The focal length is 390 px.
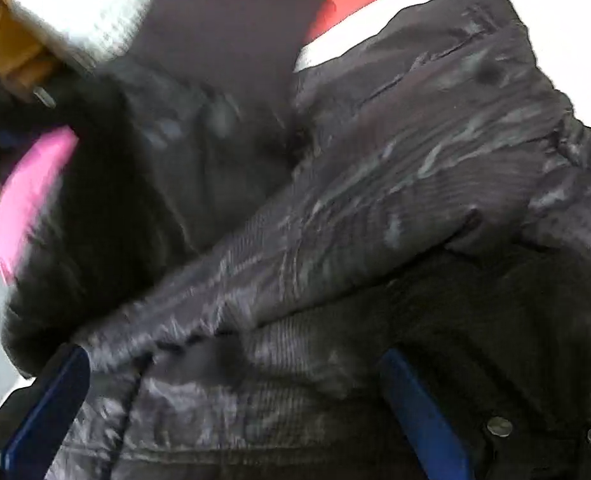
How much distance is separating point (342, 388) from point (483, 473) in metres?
0.06

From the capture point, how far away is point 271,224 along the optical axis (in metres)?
0.16

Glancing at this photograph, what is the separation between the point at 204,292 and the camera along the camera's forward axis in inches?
6.49

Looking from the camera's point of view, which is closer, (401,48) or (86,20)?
(401,48)

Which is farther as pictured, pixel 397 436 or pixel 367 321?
pixel 367 321

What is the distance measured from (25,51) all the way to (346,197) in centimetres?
104.0

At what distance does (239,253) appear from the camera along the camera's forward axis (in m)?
0.16

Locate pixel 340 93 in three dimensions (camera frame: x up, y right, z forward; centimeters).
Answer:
(9.2, 3.1, 23.6)

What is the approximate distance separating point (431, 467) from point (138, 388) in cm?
15.9

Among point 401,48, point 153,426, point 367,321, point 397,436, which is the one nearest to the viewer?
point 397,436

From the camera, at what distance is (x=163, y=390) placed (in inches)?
6.58

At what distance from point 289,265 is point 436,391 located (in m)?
0.07

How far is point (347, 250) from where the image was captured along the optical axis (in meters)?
0.13

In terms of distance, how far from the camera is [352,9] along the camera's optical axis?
0.47m

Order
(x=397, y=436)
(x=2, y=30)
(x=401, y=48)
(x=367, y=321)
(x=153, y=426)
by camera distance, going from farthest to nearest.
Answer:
(x=2, y=30)
(x=401, y=48)
(x=153, y=426)
(x=367, y=321)
(x=397, y=436)

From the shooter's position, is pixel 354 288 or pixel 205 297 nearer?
pixel 354 288

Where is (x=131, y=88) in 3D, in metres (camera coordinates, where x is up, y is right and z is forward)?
(0.077, -0.081, 0.174)

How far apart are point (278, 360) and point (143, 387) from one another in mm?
89

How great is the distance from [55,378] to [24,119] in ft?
0.35

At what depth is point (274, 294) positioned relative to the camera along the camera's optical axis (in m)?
0.14

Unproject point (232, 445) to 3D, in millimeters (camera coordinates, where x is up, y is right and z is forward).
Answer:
(-71, -19, 121)

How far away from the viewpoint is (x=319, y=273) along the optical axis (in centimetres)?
13.3

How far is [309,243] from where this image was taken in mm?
136
